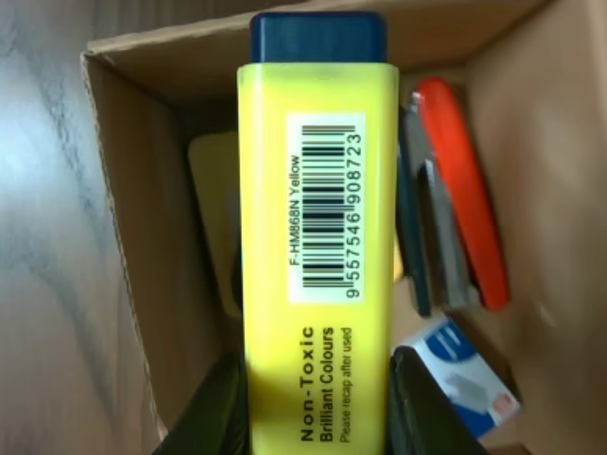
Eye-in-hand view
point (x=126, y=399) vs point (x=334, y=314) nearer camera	point (x=334, y=314)
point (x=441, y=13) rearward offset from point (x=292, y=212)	7 centimetres
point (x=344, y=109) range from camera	7 centimetres
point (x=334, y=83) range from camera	7 centimetres
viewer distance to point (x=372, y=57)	7 centimetres
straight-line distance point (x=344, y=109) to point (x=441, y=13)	9 centimetres
